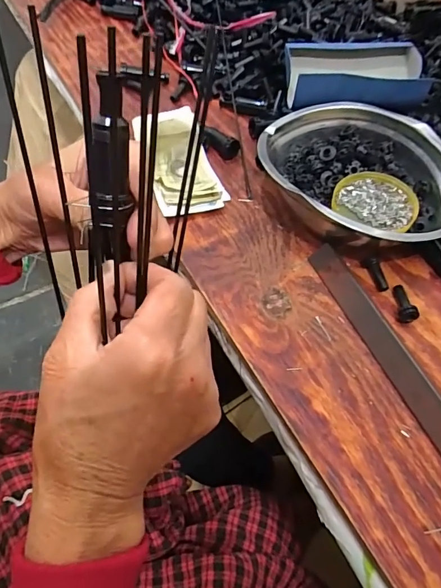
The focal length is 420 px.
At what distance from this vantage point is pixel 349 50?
54.9 centimetres

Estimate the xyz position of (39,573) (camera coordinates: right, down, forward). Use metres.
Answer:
(-0.074, 0.114, 0.173)

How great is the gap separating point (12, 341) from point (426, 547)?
3.909ft

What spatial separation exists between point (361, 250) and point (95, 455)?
35.8 cm

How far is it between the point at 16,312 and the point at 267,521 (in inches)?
40.95

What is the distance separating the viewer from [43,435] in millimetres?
188

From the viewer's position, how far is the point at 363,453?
339mm

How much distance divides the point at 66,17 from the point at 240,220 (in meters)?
0.51

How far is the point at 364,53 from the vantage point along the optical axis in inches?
21.91

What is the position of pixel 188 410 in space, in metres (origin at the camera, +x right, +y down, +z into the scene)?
(-0.015, 0.056, 0.202)

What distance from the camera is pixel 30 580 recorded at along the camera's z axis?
173mm

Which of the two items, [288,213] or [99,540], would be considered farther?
[288,213]

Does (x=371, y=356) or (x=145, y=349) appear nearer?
(x=145, y=349)

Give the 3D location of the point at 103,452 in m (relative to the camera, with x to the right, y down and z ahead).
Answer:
(-0.051, 0.069, 0.185)

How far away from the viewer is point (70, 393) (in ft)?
0.62

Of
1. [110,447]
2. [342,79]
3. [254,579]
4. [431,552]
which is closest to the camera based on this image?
[110,447]

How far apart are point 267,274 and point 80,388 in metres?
0.28

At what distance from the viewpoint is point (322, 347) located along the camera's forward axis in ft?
1.27

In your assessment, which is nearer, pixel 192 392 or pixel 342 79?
pixel 192 392

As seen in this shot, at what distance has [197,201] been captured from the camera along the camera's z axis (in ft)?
1.52

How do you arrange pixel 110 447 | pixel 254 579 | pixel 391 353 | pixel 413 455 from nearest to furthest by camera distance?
pixel 110 447 < pixel 413 455 < pixel 391 353 < pixel 254 579

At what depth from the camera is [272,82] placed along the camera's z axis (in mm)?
579

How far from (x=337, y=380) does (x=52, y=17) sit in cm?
71.3
